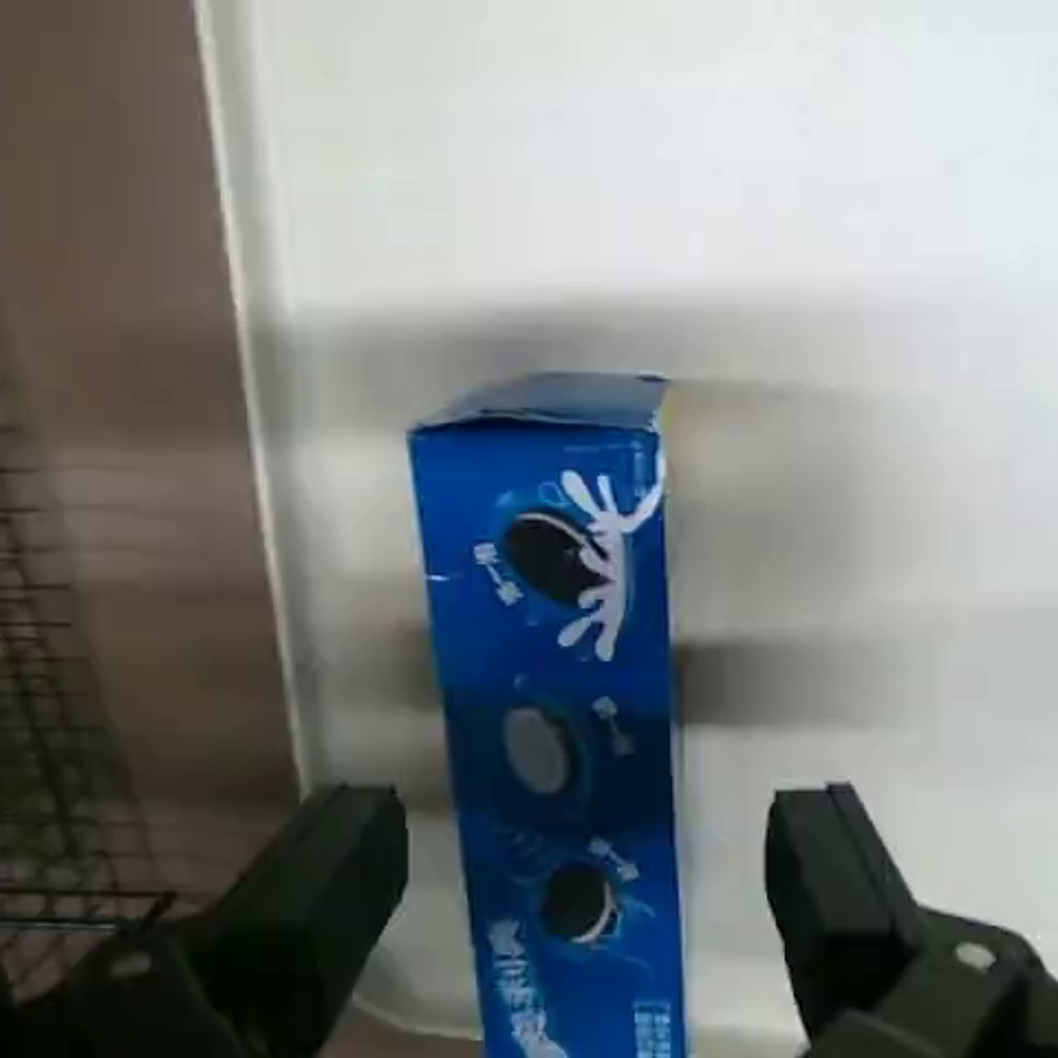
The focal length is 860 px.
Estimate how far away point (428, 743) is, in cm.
26.7
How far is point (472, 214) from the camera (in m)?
0.217
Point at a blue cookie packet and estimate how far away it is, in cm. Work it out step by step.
Pixel: (558, 704)
Endpoints: (446, 721), (673, 713)
Size in the image = sqrt((673 - 446)^2 + (721 - 713)^2) = 227 px
True size ≈ 5.1 cm
Depth = focal length * true size / size in the image = 860 * 5.1 / 227 = 19.3 cm
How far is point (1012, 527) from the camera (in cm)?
22.4
